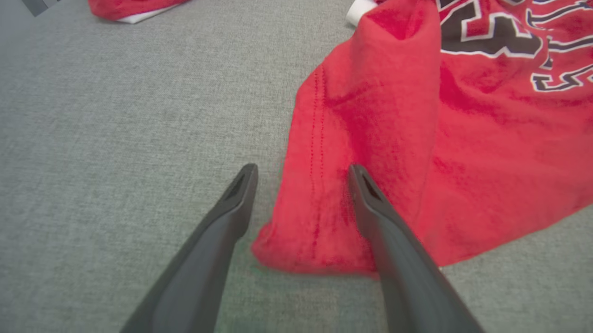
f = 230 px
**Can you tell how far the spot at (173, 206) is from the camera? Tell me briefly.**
The camera is 9.9 cm from the spot at (173, 206).

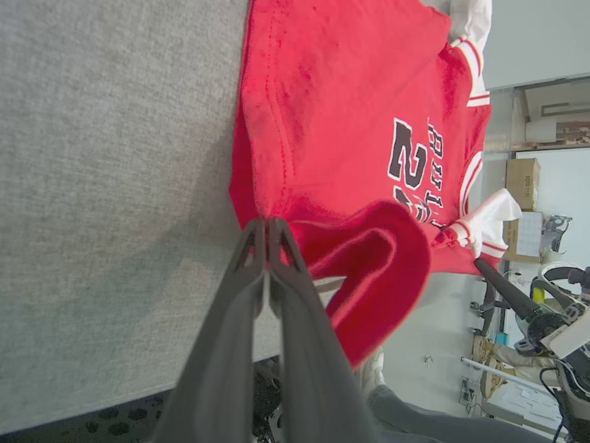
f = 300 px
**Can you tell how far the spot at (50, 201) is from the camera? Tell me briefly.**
The camera is 8.5 cm from the spot at (50, 201).

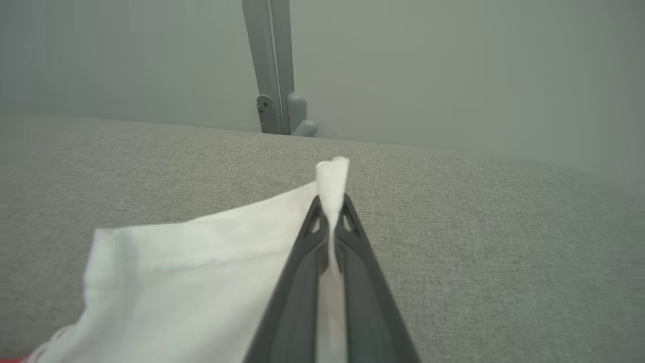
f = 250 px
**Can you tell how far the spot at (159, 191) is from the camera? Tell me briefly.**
The camera is 18.4 cm from the spot at (159, 191).

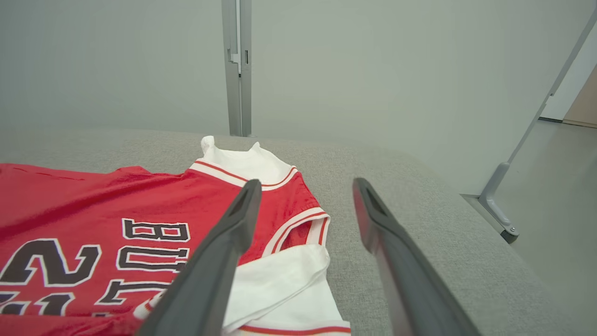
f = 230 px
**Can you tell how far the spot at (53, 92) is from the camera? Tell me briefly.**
The camera is 64.8 cm from the spot at (53, 92).

